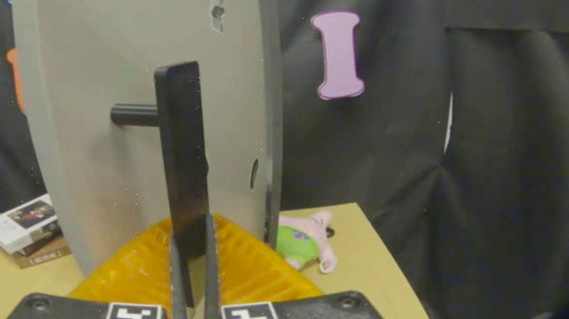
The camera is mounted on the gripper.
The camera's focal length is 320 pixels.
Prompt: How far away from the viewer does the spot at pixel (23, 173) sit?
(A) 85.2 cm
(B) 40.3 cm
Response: (A) 85.2 cm

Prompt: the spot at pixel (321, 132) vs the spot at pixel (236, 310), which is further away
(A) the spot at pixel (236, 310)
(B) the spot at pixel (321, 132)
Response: (B) the spot at pixel (321, 132)

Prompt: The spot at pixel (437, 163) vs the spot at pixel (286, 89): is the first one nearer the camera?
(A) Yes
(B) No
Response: (B) No

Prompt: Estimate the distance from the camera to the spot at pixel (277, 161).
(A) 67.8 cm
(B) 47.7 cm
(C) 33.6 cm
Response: (B) 47.7 cm

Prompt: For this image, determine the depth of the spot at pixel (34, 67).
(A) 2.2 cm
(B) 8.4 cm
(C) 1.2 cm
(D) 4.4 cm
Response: (B) 8.4 cm

